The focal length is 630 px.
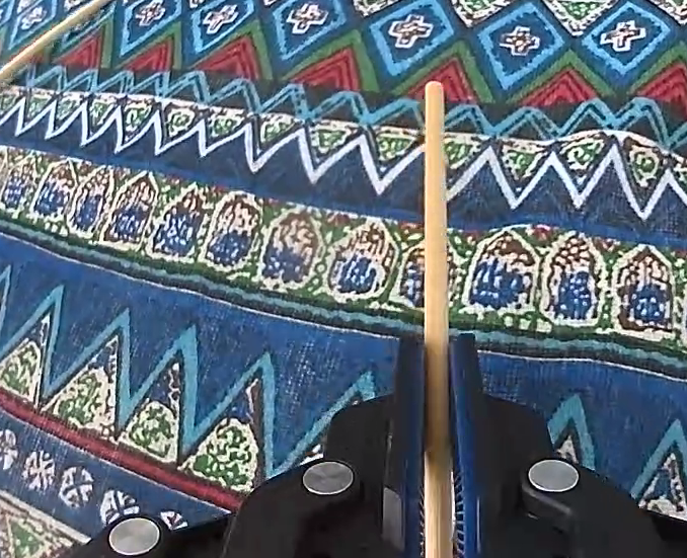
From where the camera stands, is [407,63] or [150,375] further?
[407,63]

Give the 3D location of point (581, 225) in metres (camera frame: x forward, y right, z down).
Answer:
(0.150, 0.060, -0.013)

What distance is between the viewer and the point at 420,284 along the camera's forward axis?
0.154m

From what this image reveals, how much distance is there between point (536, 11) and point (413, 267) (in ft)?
0.345

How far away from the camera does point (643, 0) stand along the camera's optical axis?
0.175m

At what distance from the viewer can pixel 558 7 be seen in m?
0.190

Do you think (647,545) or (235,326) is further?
(235,326)

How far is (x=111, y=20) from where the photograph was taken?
231mm

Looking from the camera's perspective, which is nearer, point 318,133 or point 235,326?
point 235,326

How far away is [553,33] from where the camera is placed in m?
0.184

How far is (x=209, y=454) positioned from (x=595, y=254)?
106mm

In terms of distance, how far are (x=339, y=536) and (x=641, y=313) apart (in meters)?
0.096

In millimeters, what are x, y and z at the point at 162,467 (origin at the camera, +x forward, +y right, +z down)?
(146, -45, 47)

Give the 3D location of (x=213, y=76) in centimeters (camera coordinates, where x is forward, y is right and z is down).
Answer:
(20.1, -4.5, -6.7)

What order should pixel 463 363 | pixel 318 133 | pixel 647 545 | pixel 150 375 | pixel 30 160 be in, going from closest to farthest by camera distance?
pixel 647 545, pixel 463 363, pixel 150 375, pixel 318 133, pixel 30 160

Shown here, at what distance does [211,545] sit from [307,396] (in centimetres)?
6.9

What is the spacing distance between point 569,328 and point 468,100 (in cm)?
7.7

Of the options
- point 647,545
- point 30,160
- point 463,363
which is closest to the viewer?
point 647,545

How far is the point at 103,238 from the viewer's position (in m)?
0.180

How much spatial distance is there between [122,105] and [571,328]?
0.537ft

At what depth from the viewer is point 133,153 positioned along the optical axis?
0.193 meters

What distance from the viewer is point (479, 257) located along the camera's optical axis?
0.503 feet

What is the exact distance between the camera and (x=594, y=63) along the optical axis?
171 mm
